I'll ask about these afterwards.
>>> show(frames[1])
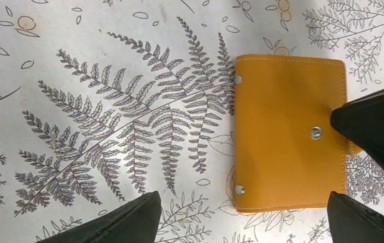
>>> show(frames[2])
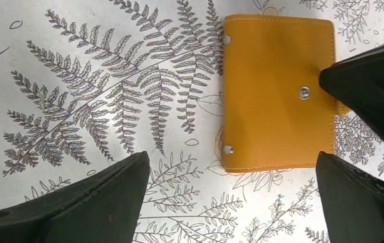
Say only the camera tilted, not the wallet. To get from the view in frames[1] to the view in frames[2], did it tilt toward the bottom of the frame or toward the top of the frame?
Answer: toward the bottom of the frame
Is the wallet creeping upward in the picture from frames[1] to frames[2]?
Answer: yes
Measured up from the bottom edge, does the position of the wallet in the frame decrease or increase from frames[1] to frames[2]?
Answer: increase
